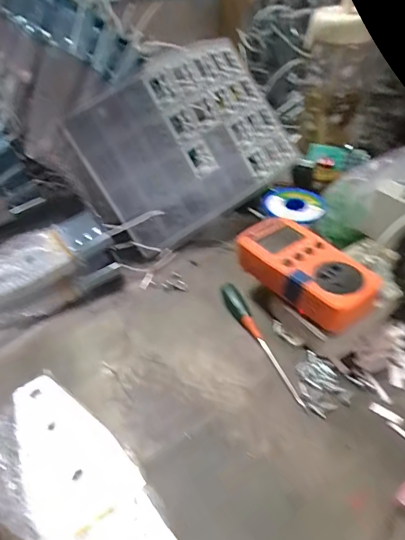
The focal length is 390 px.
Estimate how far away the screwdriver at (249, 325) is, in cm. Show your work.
Edges: (230, 283), (305, 413)
True span across the line of sight ~ 13.7 cm
Apparent span = sqrt((305 - 230)**2 + (413 - 283)**2) = 150 px
Distance from the camera = focal length * true span / apparent span = 390 * 13.7 / 150 = 35.6 cm
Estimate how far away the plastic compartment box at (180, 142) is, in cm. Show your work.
Edges: (91, 202), (263, 94)
True span across the line of sight ~ 24.1 cm
Apparent span = sqrt((263 - 91)**2 + (202 - 94)**2) = 203 px
Distance from the camera = focal length * true span / apparent span = 390 * 24.1 / 203 = 46.3 cm
